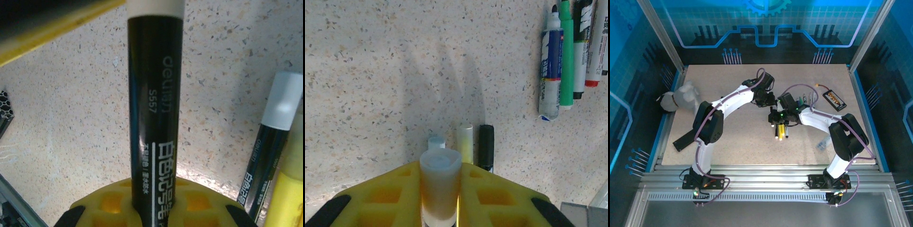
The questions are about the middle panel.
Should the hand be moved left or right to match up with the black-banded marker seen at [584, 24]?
right
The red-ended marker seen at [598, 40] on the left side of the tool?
No
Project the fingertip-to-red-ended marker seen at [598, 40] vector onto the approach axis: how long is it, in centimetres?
17.6
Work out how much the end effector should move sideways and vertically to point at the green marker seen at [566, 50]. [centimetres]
right by 13.2 and up by 1.9
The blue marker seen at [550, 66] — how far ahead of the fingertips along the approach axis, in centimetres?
13.9
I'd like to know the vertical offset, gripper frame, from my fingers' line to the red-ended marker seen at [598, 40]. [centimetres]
up by 2.5
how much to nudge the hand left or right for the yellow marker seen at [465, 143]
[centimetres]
right by 2.3
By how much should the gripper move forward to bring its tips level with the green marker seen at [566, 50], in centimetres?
15.1
